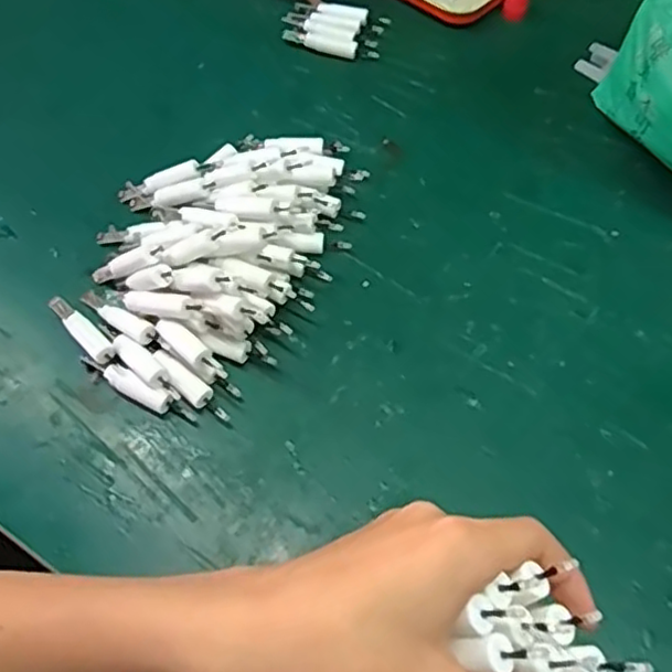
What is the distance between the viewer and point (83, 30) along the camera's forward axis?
0.558 metres

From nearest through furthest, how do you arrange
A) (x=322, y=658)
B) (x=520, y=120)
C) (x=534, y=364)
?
(x=322, y=658), (x=534, y=364), (x=520, y=120)

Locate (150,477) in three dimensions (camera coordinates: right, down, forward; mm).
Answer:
(-98, 72, 380)

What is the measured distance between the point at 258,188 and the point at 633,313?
23.3cm

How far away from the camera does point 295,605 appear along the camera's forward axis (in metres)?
0.258

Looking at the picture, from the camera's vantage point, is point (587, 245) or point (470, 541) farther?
point (587, 245)

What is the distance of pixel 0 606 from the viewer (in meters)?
0.291

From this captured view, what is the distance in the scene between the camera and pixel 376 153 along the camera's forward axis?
0.486 meters

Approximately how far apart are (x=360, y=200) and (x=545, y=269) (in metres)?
0.123

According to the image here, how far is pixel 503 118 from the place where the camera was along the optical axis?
505 millimetres

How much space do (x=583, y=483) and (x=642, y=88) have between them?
0.246 meters

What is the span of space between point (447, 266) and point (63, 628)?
0.286 m

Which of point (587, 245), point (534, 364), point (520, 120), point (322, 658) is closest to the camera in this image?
point (322, 658)

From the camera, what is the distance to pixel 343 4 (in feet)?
1.795

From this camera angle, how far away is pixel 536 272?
44.4 centimetres

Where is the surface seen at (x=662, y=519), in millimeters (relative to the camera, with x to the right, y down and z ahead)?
(157, 86, 374)

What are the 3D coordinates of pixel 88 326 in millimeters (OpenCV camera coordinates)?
(-145, -7, 408)

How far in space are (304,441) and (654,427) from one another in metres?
0.184

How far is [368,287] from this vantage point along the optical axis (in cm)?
43.8

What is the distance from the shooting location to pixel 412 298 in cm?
43.5

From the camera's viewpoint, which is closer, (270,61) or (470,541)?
(470,541)

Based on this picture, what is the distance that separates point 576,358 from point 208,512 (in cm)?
21.8

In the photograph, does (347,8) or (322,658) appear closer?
(322,658)
